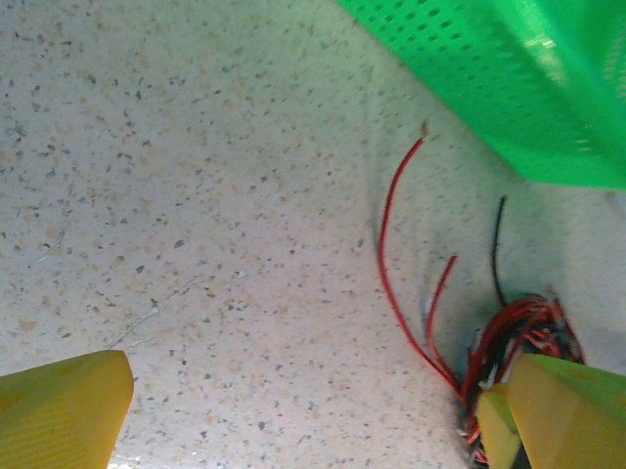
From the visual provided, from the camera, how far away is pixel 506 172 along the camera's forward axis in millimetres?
265

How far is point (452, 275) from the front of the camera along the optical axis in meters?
0.24

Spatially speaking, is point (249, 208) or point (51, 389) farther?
point (249, 208)

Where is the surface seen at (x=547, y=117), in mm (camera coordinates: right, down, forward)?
(112, -56, 180)

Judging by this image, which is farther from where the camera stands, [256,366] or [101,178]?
[256,366]

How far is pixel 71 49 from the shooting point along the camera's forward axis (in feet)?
0.47

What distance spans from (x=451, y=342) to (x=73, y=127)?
0.765ft

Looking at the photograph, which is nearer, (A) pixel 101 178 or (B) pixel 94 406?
(B) pixel 94 406

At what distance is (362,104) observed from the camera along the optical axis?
0.681ft

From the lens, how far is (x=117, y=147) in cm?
15.3

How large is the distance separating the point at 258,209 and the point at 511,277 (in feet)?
0.64

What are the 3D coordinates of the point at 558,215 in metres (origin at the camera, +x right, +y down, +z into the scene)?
(0.192, -0.014, 0.295)

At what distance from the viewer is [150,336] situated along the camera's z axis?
0.523 ft

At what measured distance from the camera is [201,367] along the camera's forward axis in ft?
0.56

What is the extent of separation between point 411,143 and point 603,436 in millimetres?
183

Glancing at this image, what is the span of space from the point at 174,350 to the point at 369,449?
0.13 meters

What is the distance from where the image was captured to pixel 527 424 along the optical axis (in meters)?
0.09
